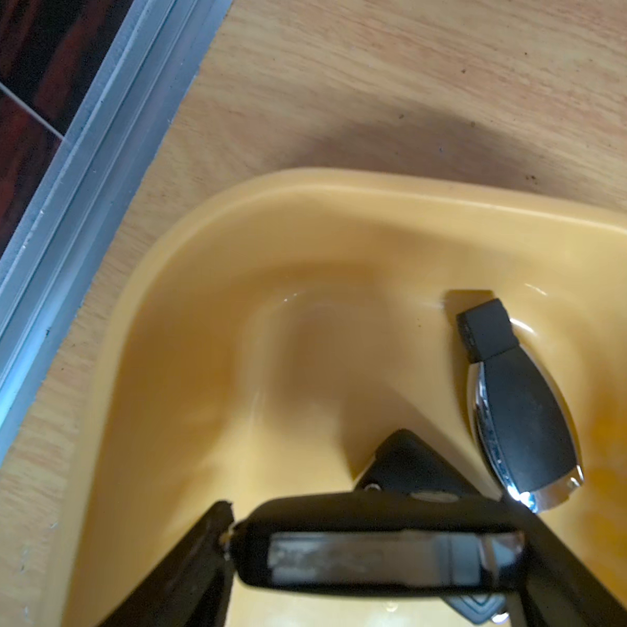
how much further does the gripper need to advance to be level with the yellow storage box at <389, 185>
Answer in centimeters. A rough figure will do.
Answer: 4
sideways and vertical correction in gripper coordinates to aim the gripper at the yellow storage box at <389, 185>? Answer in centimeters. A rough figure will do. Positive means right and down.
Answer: [1, -7]
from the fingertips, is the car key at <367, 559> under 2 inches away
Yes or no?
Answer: yes
